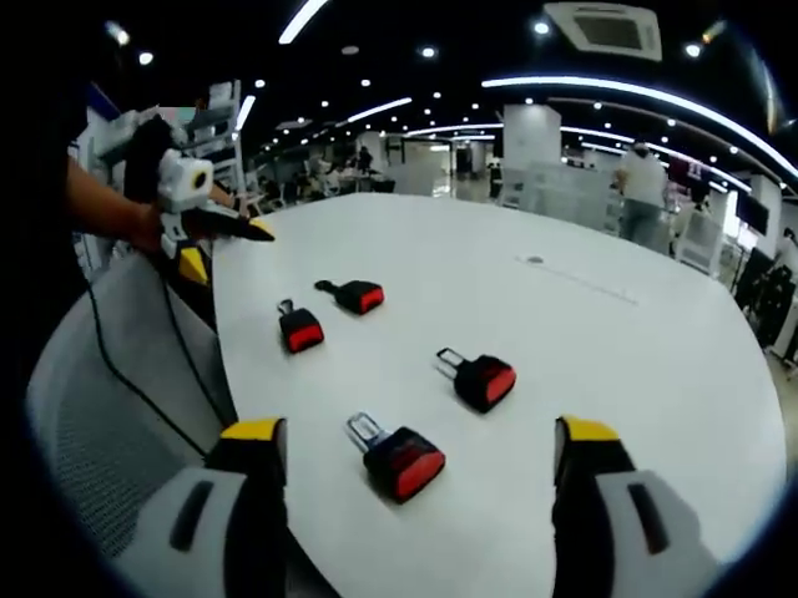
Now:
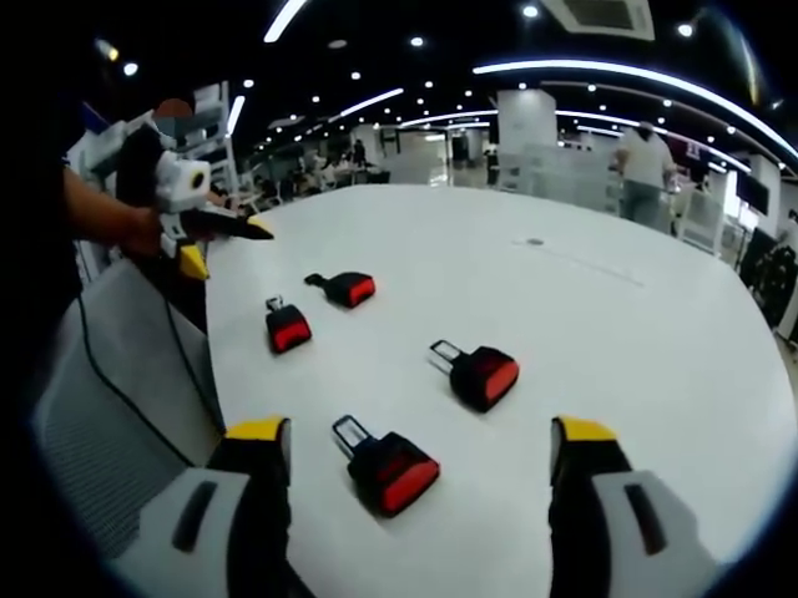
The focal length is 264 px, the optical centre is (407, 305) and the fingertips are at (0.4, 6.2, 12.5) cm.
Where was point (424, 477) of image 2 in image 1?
[432, 467]
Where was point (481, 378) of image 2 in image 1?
[482, 383]
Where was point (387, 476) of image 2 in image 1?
[399, 465]
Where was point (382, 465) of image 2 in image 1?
[394, 455]
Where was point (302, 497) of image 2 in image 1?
[316, 488]
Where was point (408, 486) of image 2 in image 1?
[418, 474]
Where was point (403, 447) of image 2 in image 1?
[413, 440]
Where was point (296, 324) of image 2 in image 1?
[309, 327]
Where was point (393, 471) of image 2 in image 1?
[404, 461]
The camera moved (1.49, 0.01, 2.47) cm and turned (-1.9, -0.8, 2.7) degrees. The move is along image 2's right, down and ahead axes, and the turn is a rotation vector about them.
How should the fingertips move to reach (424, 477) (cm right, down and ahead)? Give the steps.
Same point in image 1: (432, 467)
Lens distortion: too large to triangulate
Depth: about 14.3 cm
Right of the camera: about 1.1 cm
Down from the camera: about 11.0 cm
From the fingertips = (right, down, depth) - fingertips = (1.1, 11.0, 14.3) - (0.4, 6.2, 12.5) = (0.7, 4.8, 1.8) cm
Between the fingers? no
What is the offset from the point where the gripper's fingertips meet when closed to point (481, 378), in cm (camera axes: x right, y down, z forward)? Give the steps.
Same point in image 1: (482, 383)
Lens distortion: small
Corrected for the turn = (482, 383) rotated by (1.9, 0.8, -2.7) degrees = (489, 370)
Parallax in x = 489 - 481 = 8 px, too small to triangulate
Depth: about 19.8 cm
Right of the camera: about 5.9 cm
Down from the camera: about 5.7 cm
From the fingertips = (right, down, depth) - fingertips = (5.9, 5.7, 19.8) - (0.4, 6.2, 12.5) = (5.5, -0.5, 7.3) cm
Between the fingers? no
